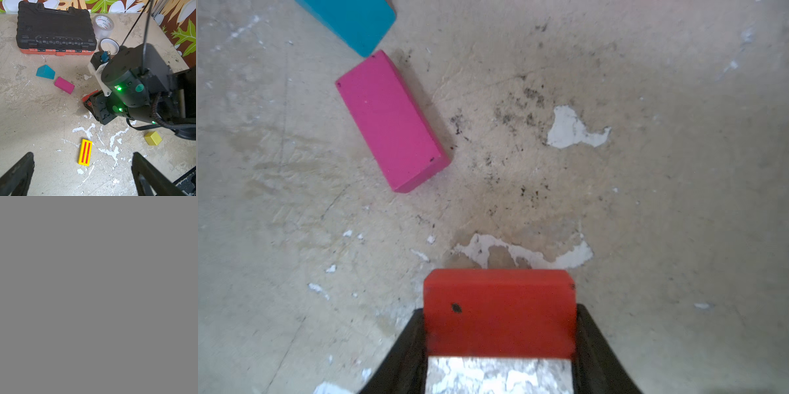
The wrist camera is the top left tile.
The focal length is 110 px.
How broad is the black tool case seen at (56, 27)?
0.168 meters
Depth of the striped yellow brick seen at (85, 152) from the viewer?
0.291 meters
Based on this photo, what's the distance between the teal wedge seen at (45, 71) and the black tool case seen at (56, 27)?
0.157 meters
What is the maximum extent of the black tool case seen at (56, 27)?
0.257 meters
